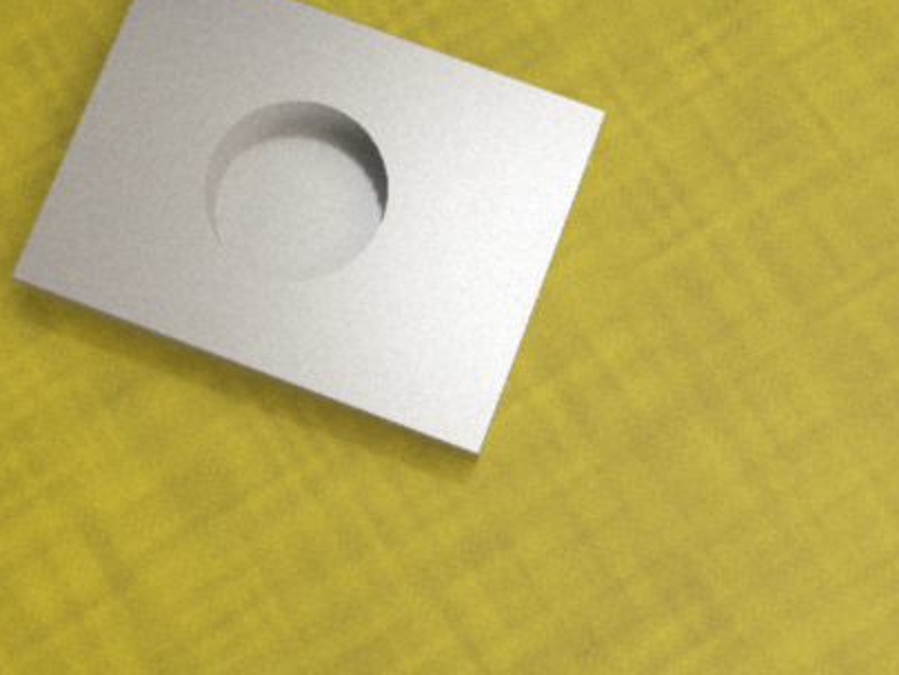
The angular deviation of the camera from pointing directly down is 9 deg.
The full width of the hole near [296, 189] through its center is 4 cm.
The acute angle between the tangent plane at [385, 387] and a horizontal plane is 0 deg.
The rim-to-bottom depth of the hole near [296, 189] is 2 cm.
